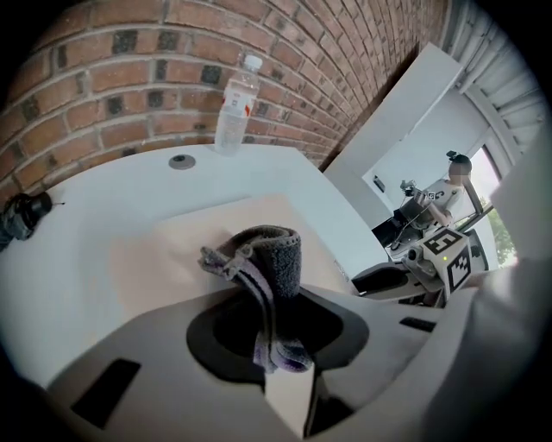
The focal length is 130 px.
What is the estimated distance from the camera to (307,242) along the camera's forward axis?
18.1 centimetres

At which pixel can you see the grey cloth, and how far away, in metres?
(271, 255), 0.076 metres

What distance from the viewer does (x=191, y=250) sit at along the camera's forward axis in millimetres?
111

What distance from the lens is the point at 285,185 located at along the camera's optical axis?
345 mm

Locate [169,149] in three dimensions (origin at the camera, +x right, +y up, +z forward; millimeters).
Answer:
(-249, 169, 235)

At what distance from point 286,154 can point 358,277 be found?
1.507 ft

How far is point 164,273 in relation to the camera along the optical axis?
0.090m

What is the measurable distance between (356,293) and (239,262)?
0.192 meters

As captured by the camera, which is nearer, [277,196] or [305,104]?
[277,196]

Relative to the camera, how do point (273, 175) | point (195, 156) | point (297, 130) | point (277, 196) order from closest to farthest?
point (277, 196) → point (195, 156) → point (273, 175) → point (297, 130)

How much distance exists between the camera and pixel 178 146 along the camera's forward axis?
265mm

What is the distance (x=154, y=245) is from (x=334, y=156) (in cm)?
125.1

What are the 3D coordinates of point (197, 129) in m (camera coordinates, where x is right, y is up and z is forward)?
(-0.200, 0.235, 0.265)

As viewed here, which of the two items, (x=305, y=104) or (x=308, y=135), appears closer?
(x=305, y=104)

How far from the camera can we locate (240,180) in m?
0.278

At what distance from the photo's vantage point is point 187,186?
8.30 inches

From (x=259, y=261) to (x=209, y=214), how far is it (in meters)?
0.097

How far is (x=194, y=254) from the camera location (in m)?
0.112
